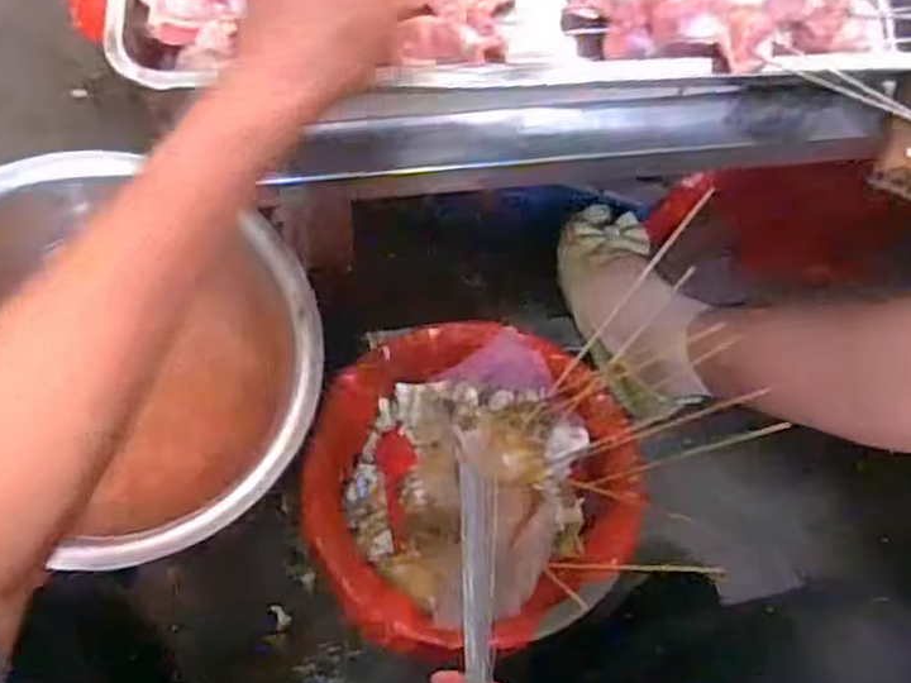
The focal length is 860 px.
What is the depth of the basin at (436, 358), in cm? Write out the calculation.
Endpoints: (301, 489), (644, 489)
Physical size ≈ 28.5 cm
Apparent size = 644 - 301 = 343 px
Depth = focal length × physical size / apparent size = 860 × 28.5 / 343 = 71.5 cm
